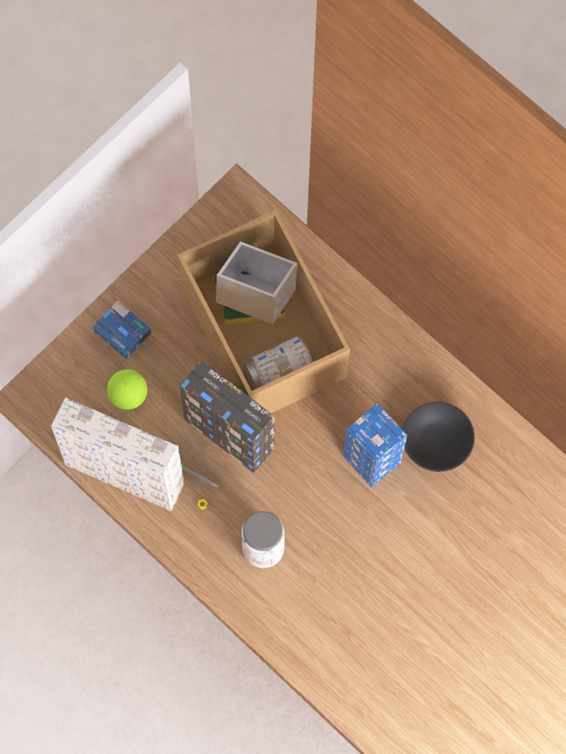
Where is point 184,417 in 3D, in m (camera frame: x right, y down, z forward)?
(-0.182, 0.074, 3.805)

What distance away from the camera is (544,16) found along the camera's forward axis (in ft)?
16.646

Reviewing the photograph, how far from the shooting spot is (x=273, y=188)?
16.186ft

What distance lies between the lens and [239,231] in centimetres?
376.1

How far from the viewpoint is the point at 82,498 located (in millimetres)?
4704

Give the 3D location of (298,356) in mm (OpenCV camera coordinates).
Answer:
(29, -39, 3793)

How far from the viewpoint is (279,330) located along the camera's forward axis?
12.715 feet

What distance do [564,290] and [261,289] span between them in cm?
57.7

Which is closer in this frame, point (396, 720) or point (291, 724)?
point (396, 720)

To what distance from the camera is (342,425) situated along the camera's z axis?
3824 millimetres

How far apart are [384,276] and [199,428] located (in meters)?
0.956

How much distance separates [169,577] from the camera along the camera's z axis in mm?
4650

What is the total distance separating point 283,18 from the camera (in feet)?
16.627

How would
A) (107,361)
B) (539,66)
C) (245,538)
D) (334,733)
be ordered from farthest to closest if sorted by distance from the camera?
(539,66) → (334,733) → (107,361) → (245,538)

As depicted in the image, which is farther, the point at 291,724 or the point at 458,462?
the point at 291,724

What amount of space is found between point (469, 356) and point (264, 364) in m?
0.920

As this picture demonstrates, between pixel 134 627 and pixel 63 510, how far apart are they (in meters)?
0.317
